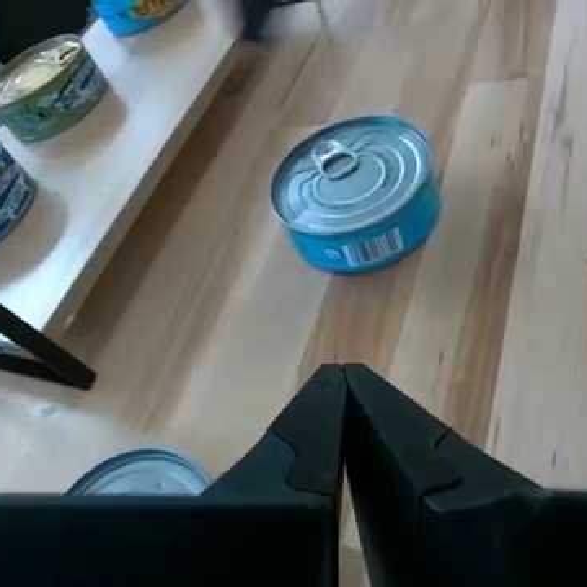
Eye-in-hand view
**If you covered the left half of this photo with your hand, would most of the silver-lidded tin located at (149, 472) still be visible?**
No.

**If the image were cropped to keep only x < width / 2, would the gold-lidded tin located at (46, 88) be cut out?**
No.

